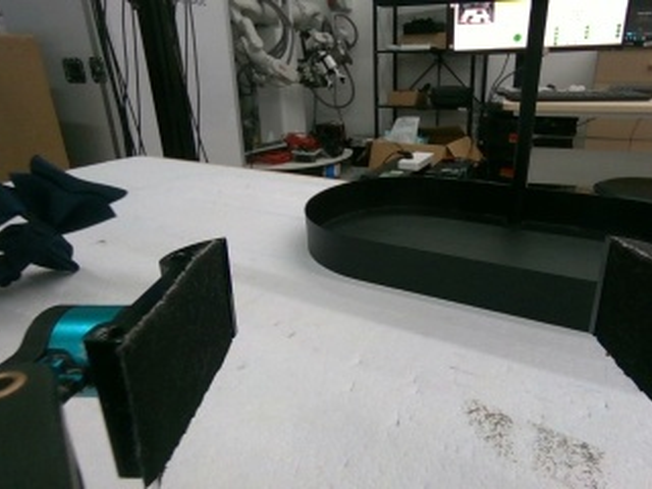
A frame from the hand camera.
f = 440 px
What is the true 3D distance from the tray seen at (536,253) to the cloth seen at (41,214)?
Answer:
approximately 12.5 inches
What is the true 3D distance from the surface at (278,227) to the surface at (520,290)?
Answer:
approximately 8.6 inches
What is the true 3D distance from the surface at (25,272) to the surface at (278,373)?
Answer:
approximately 9.0 inches
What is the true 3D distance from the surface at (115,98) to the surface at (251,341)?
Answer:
approximately 78.3 inches
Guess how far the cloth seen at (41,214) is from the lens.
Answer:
approximately 10.4 inches
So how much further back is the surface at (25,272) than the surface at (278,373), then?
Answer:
approximately 4.8 inches
